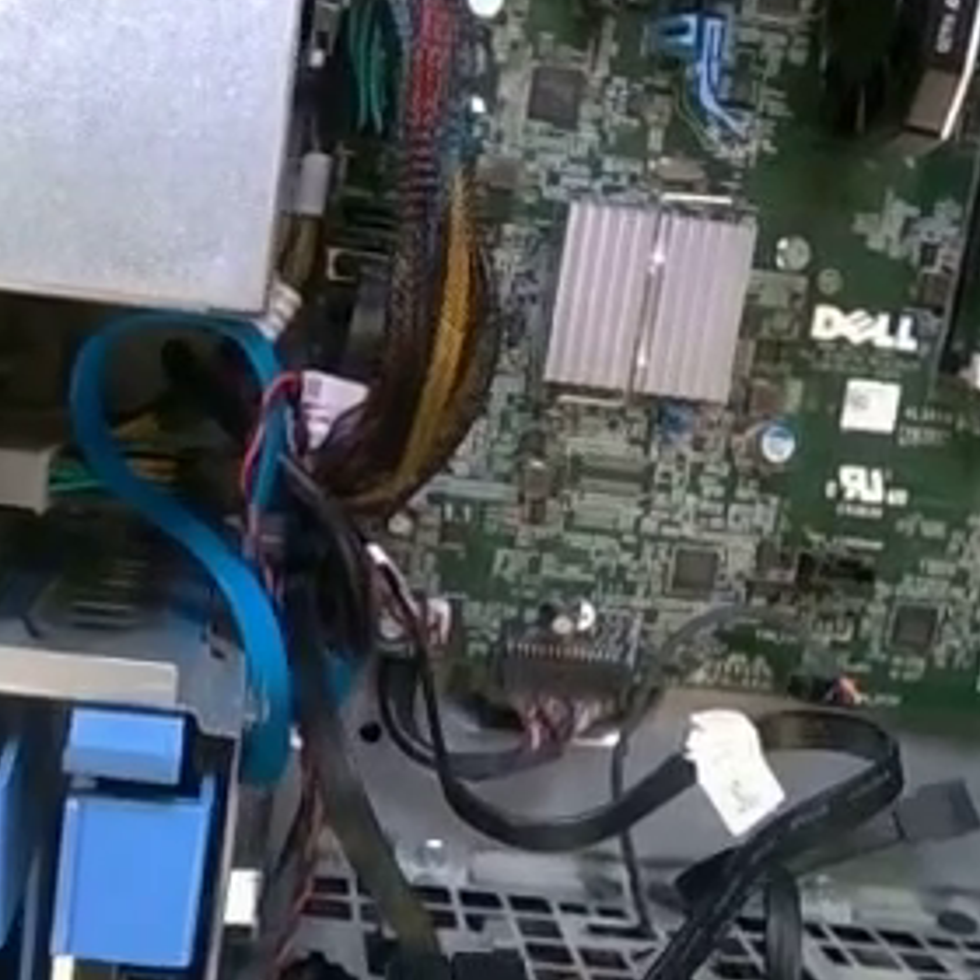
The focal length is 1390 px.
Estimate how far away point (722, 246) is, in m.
0.313
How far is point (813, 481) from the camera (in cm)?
33.3
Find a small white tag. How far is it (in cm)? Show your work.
Location: (736, 778)
Opposite edges: (708, 713), (757, 825)
Apparent span = sqrt((757 - 708)**2 + (825 - 713)**2) = 122 px
Physical span ~ 2.1 cm
Distance = focal length * physical span / apparent span = 1390 * 2.1 / 122 = 23.9 cm
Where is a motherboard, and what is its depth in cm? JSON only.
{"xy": [964, 26], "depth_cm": 24.5}
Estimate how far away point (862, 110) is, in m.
0.267
